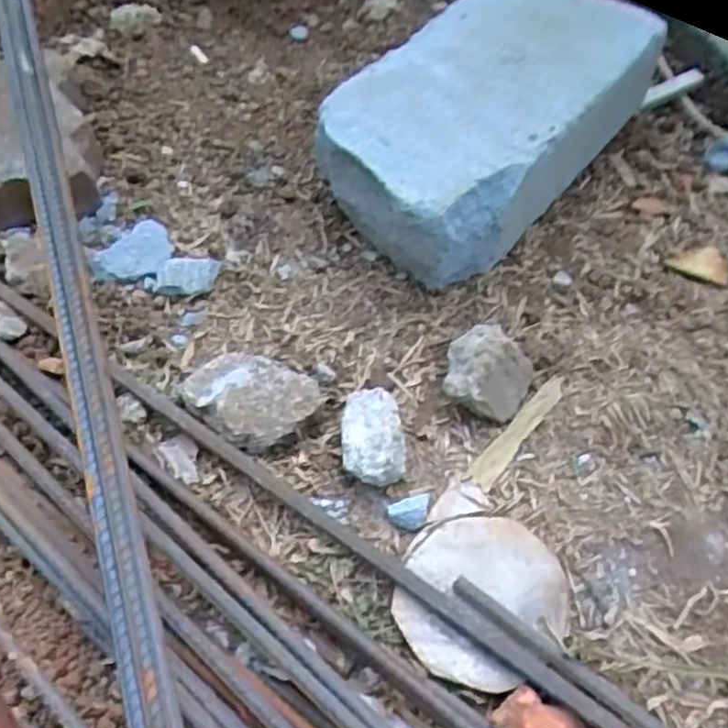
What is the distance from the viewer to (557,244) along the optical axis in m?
0.68

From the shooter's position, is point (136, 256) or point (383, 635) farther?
point (136, 256)

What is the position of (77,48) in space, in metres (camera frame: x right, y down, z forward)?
(-0.338, -0.373, 0.853)

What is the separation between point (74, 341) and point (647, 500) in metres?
0.40

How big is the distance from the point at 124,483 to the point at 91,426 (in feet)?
0.14

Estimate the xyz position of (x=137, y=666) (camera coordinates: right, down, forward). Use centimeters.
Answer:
(-11.2, 15.0, 35.6)

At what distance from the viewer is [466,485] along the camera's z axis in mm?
517

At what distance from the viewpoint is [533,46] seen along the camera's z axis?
681 millimetres

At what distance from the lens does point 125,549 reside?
38.8 cm

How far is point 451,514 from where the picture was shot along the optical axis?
1.631 ft

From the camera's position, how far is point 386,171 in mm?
594

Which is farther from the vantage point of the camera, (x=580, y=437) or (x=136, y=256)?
(x=136, y=256)

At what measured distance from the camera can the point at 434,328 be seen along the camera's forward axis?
613 mm

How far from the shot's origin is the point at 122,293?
643mm

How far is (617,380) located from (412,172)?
0.24 metres

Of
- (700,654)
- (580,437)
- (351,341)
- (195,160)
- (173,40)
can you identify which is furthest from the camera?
(173,40)

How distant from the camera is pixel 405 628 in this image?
0.46 metres

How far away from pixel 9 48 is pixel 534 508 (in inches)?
21.52

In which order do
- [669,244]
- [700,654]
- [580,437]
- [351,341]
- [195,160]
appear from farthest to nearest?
[195,160]
[669,244]
[351,341]
[580,437]
[700,654]

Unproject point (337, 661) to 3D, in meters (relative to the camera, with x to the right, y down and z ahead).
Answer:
(-0.016, 0.188, 0.450)

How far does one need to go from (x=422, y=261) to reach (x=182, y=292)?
0.22 m

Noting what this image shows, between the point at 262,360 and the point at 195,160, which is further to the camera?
the point at 195,160
